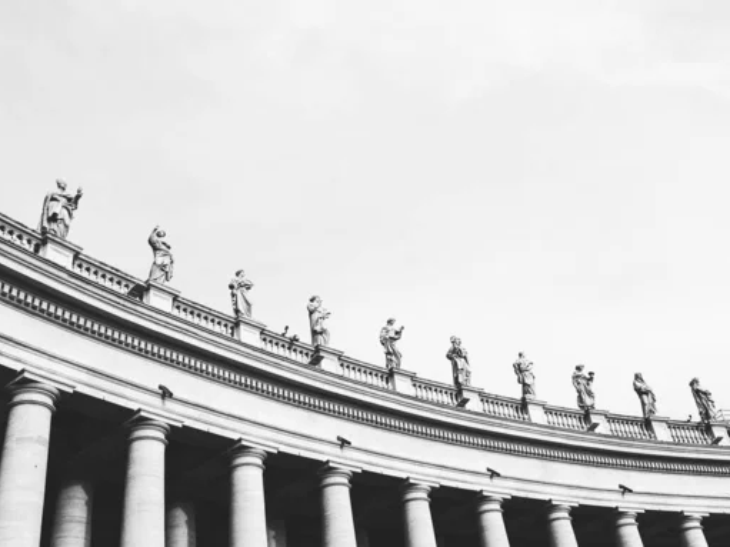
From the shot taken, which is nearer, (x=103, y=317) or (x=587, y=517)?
(x=103, y=317)

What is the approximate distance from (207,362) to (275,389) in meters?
3.45

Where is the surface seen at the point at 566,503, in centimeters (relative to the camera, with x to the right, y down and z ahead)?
(1042, 1191, 4235)

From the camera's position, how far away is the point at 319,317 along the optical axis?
3970 centimetres

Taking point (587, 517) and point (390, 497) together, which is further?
point (587, 517)

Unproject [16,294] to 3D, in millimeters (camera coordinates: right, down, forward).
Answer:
(-11346, 699, 26118)

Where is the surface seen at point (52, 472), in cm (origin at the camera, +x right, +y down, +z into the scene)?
(-1222, 776, 3138)

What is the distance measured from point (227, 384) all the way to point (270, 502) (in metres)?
8.03

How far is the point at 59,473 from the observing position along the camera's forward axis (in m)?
30.7

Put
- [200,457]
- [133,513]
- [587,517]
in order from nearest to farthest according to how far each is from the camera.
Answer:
1. [133,513]
2. [200,457]
3. [587,517]

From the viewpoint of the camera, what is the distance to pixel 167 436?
1167 inches

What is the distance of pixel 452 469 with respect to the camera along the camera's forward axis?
3901 centimetres

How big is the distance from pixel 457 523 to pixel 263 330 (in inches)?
657

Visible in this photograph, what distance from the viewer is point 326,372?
117 feet

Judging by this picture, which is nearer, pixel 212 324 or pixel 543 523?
pixel 212 324

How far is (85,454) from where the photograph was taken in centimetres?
3014

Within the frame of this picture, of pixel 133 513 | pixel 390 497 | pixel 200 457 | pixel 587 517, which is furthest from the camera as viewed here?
pixel 587 517

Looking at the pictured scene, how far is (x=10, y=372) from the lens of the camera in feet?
82.8

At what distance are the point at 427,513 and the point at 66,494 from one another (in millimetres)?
15673

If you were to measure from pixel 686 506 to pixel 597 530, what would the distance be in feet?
17.2

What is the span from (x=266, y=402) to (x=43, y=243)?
35.4 feet

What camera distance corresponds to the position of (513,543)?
1925 inches

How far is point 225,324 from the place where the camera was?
1358 inches
